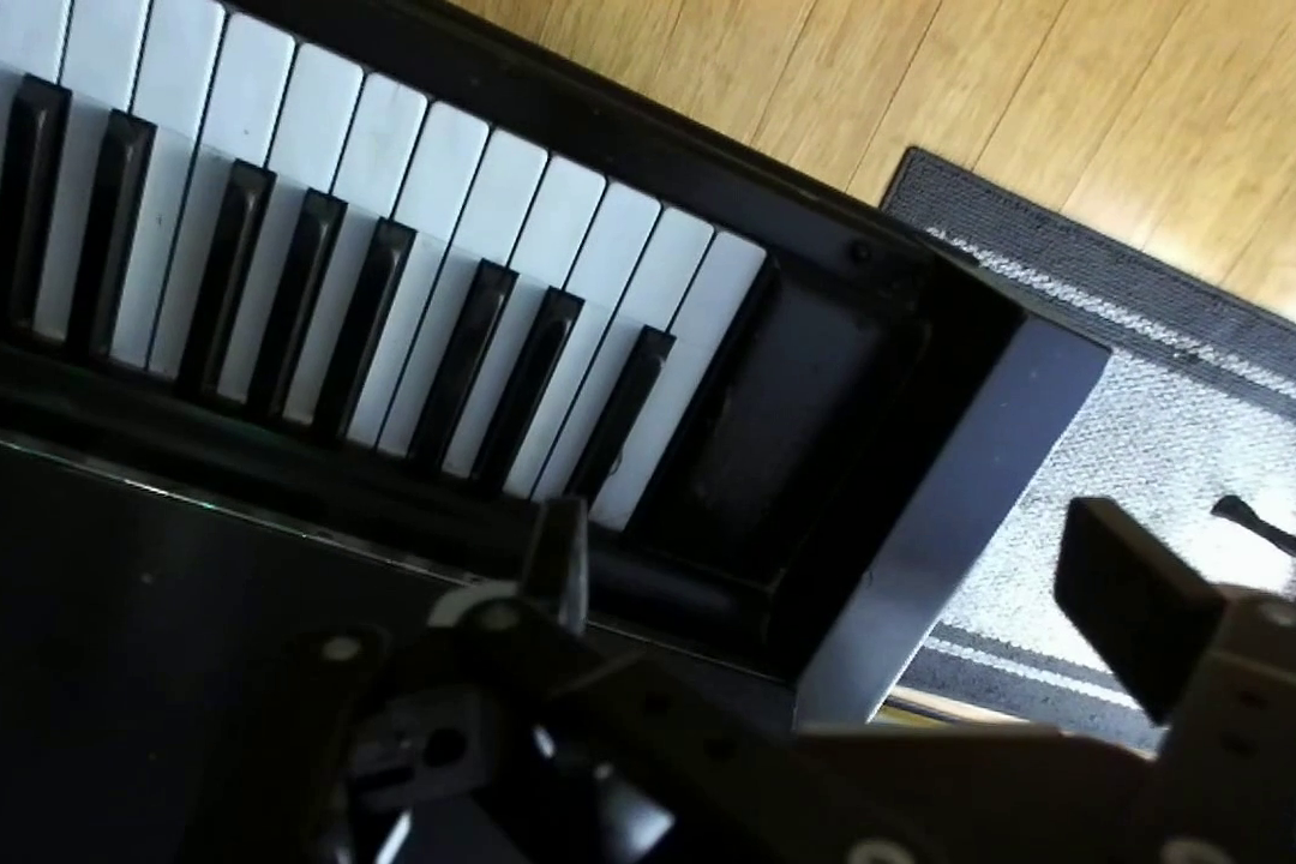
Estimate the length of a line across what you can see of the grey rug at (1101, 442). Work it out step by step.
Physical span ≈ 77.6 cm
Edge pixels: (978, 704), (1181, 274)
Span in the image = √((1181 - 978)² + (704 - 274)²) = 476 px
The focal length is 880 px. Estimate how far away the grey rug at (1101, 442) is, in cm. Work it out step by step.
Depth = focal length · physical span / span in the image = 880 · 77.6 / 476 = 143.5 cm
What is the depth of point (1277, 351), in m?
1.290
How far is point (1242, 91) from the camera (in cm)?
113.2
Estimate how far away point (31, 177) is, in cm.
32.2
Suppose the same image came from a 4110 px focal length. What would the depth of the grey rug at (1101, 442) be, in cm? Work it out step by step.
Depth = focal length · physical span / span in the image = 4110 · 77.6 / 476 = 670.0 cm
